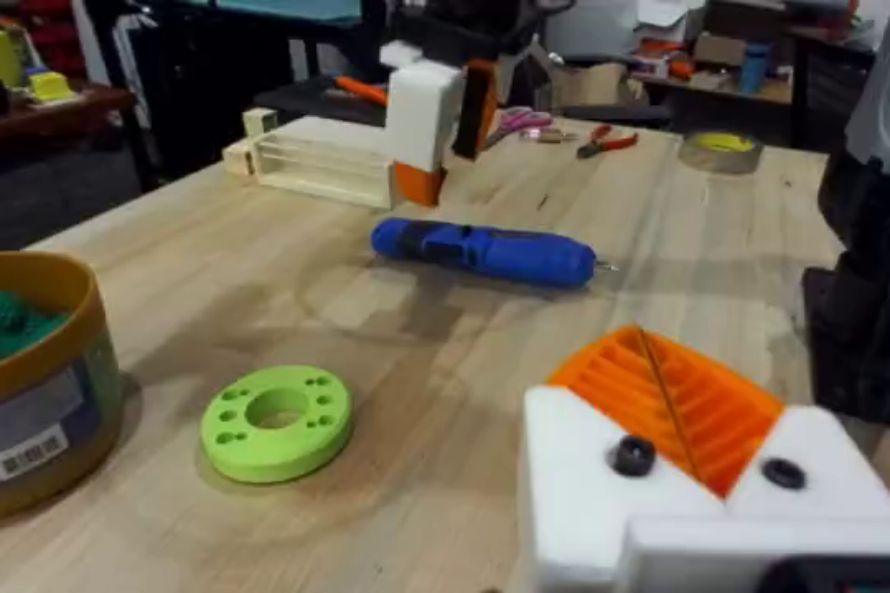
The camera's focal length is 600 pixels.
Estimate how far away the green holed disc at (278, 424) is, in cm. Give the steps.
Physical size ≈ 8.7 cm
Edges: (201, 424), (350, 424)
Size in pixels = 350 - 201 = 149 px
Distance from the camera = focal length * physical size / size in pixels = 600 * 8.7 / 149 = 35.0 cm
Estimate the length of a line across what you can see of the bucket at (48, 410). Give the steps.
Physical size ≈ 14.5 cm
Edges: (47, 254), (47, 496)
Size in pixels = 496 - 254 = 242 px
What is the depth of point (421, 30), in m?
0.354
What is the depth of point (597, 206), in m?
0.687
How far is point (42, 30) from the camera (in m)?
3.080
